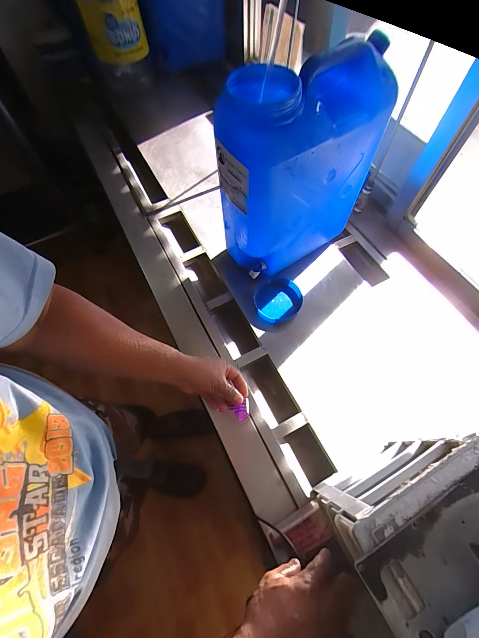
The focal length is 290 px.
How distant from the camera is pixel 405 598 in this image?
30.7 cm

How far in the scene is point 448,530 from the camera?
330mm

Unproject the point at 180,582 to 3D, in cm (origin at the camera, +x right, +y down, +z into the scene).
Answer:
(-21.2, 95.3, 104.4)

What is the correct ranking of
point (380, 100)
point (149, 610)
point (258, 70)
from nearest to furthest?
point (258, 70) → point (380, 100) → point (149, 610)

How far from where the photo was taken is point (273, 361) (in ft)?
2.277

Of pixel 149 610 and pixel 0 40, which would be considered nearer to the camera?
pixel 149 610

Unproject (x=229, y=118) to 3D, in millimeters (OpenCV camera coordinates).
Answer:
(-16, -324, 465)

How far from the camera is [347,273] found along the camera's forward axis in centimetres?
81.2

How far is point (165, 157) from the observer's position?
1.061 metres

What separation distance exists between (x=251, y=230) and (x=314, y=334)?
0.301m

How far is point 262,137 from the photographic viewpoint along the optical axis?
43.1 centimetres

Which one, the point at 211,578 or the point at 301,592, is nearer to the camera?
the point at 301,592

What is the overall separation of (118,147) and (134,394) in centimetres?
97.0

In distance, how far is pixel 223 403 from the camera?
504 mm

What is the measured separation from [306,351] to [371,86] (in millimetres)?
547

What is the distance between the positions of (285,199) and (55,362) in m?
0.468

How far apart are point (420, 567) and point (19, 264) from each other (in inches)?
21.11

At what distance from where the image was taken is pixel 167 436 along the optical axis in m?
1.191

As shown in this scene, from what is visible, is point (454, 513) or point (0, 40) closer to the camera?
point (454, 513)

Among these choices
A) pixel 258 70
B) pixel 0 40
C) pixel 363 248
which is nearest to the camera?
pixel 258 70

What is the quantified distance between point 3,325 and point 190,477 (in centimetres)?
104.0

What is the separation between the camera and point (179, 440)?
1195 millimetres

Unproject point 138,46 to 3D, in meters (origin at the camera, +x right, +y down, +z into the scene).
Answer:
(-0.391, -1.056, 1.117)
